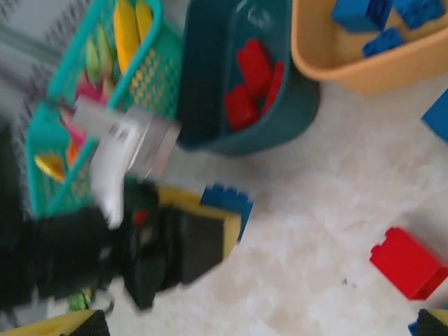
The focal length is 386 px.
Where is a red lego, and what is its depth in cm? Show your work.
Pixel: (409, 261)
Edge pixels: (381, 243), (437, 288)
Size in pixels = sqrt((437 - 381)^2 + (288 - 243)^2) = 72 px
True size ≈ 4.6 cm
Depth = focal length * true size / size in pixels = 386 * 4.6 / 72 = 24.7 cm
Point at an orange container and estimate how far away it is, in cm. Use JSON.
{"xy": [338, 58], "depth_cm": 36.1}
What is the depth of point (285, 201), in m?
0.38
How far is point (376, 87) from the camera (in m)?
0.32
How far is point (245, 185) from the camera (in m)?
0.42
